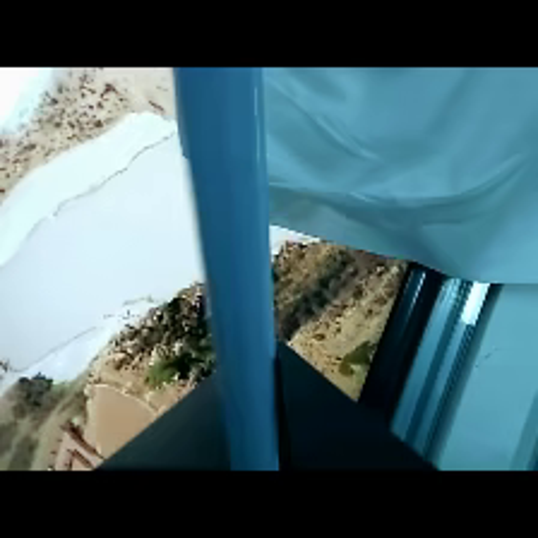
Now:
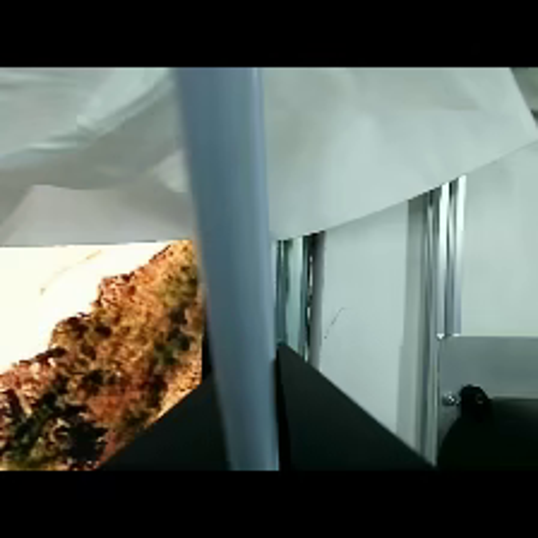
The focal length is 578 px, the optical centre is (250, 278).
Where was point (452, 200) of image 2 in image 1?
out of view
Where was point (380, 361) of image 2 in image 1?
[515, 401]
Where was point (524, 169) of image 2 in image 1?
out of view
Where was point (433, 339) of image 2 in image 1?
out of view
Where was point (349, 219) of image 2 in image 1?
[525, 281]
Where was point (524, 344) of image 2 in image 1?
out of view
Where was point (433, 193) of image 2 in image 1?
out of view
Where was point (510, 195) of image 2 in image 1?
out of view
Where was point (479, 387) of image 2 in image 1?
out of view
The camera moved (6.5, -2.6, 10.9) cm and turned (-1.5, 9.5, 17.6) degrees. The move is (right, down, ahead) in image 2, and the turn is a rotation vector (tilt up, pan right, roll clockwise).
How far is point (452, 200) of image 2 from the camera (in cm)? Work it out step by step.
Match in image 1: out of view, so can't triangulate
Depth ≈ 39.2 cm
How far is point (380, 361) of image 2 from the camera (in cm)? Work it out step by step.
Match in image 1: (515, 401)
Lens distortion: small
Without the rotation = (515, 401) rotated by (1.5, -9.5, -17.6) degrees = (427, 312)
Parallax in y = 312 - 361 = -49 px
Pixels from centre = 312 - 278 = 34 px
Depth = (focal length * move down - pixels from centre * move ahead) / parallax = (578 * (-2.6) - 34 * 10.9) / (-49) = (-1502.8 - 370.6) / (-49) = -1873.4 / (-49) = 38.2 cm
